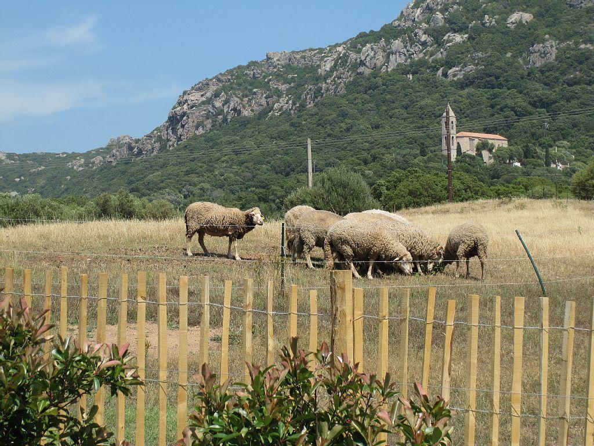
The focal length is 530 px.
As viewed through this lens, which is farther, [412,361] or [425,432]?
[412,361]

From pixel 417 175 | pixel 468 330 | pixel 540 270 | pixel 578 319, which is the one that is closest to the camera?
pixel 468 330

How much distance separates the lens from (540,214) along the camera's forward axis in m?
29.5

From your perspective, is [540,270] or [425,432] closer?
[425,432]

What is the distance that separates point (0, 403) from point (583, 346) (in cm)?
739

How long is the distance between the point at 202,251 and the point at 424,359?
45.3ft

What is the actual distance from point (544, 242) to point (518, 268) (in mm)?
4693

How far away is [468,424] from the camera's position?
3.97m

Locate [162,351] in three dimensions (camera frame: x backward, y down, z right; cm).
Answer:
(-428, 103, -108)

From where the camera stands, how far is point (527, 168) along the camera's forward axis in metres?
70.9

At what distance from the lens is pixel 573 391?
239 inches

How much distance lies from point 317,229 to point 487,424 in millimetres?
10476

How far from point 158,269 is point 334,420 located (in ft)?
34.6

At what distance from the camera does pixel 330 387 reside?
2.94 m

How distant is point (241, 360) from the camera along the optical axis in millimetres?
6559

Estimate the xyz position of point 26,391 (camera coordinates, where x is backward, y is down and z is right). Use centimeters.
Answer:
(-302, 95, -153)

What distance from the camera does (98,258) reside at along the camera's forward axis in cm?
1431

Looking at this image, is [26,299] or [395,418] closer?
[395,418]

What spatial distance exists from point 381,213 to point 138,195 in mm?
51981

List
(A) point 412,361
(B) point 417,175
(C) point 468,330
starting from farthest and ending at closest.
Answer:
1. (B) point 417,175
2. (A) point 412,361
3. (C) point 468,330

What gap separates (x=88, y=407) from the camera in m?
5.40

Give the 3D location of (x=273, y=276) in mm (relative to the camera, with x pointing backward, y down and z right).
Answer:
(-11023, 1096, -485)

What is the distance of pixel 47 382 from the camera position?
3.02 metres
